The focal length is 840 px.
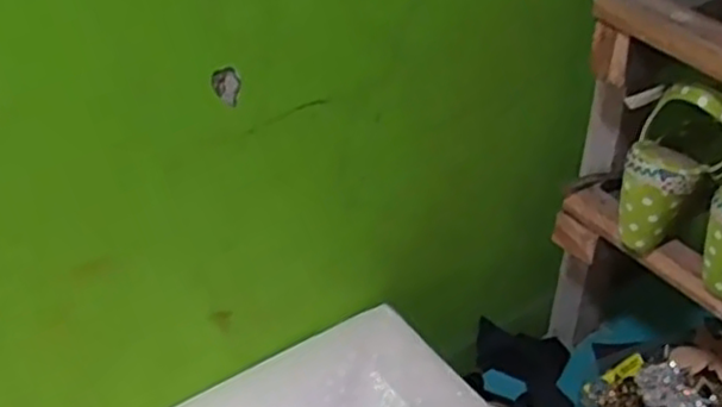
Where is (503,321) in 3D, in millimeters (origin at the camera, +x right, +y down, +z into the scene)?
(161, 133, 926)

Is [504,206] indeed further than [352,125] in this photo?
Yes

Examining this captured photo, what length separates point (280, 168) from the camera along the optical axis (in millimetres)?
643

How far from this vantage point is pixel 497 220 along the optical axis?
33.62 inches

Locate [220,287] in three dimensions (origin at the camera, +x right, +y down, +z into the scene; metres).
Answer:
(-0.106, 0.065, 0.666)

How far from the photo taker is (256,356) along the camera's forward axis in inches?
28.52

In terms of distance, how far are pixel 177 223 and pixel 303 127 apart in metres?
0.11

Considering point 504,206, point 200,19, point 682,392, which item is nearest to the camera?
point 200,19

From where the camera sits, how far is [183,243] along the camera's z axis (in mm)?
626

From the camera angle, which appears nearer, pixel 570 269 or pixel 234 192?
pixel 234 192

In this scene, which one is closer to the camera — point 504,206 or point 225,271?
point 225,271

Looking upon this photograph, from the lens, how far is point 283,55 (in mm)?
588

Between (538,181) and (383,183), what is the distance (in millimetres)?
213

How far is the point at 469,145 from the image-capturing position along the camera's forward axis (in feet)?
2.54

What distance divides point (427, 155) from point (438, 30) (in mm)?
114

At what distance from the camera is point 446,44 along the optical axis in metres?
0.69

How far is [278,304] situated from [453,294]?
22.6 cm

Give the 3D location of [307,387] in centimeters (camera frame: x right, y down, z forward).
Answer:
(-4.3, 15.4, 71.1)

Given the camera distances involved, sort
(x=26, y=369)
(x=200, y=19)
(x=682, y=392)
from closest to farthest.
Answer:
(x=200, y=19)
(x=26, y=369)
(x=682, y=392)

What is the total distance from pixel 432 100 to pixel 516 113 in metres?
0.11

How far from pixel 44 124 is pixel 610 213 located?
45.9 cm

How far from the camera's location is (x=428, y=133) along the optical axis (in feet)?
2.39

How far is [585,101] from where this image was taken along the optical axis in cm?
80.2
